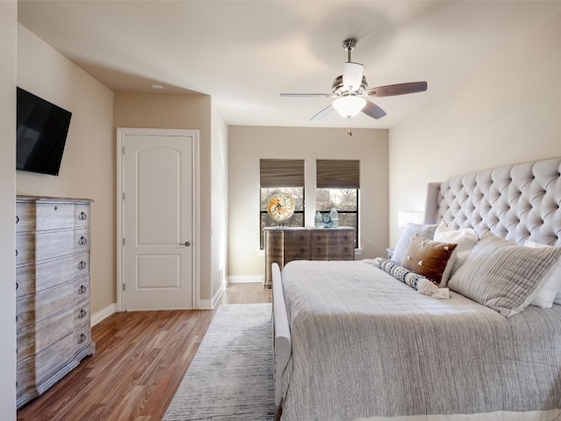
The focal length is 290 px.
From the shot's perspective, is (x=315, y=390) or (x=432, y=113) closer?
(x=315, y=390)

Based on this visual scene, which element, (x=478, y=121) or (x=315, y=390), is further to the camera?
(x=478, y=121)

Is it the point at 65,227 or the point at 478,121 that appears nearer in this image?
the point at 65,227

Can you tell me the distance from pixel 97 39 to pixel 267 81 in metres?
1.58

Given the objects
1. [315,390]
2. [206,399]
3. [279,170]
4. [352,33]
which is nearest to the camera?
[315,390]

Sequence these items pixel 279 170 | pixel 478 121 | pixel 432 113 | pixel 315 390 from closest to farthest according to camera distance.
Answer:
1. pixel 315 390
2. pixel 478 121
3. pixel 432 113
4. pixel 279 170

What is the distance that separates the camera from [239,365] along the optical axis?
2.36 metres

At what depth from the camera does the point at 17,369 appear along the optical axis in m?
1.93

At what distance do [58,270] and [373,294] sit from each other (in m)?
2.27

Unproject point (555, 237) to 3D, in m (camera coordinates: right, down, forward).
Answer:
(1.91, 0.18, 1.94)

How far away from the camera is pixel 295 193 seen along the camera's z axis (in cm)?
532

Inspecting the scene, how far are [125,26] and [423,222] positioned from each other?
358 centimetres

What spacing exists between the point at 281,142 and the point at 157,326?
3.42 metres

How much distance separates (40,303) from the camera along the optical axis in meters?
2.07

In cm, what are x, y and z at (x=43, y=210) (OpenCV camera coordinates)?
(-162, 0, 209)

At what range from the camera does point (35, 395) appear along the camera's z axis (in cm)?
202

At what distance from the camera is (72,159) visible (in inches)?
118

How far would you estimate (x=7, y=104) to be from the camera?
1592mm

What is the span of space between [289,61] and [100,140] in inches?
91.8

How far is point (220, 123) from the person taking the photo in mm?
4481

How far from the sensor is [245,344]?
8.89ft

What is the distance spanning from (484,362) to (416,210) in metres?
2.88

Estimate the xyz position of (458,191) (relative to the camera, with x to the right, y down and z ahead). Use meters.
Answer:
(1.91, -0.20, 3.02)
